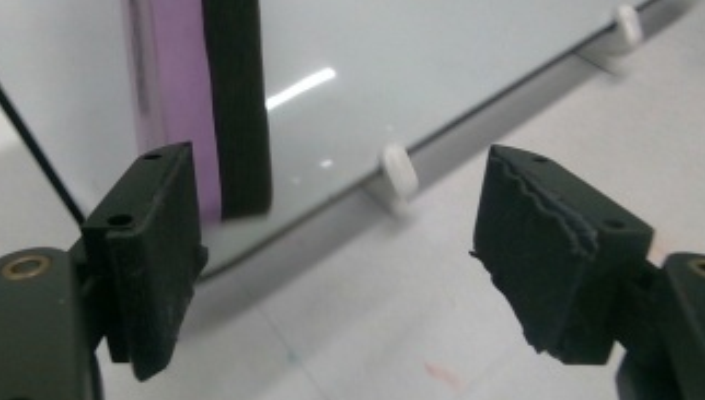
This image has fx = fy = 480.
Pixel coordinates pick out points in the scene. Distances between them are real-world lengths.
The distance from point x=618, y=110 to point x=36, y=263 is 11.2 inches.
A straight line from point x=605, y=31 to point x=594, y=40 would be 0.6 inches long.
Point x=594, y=40 and point x=309, y=206 differ in depth, and the closer of them is point x=309, y=206.
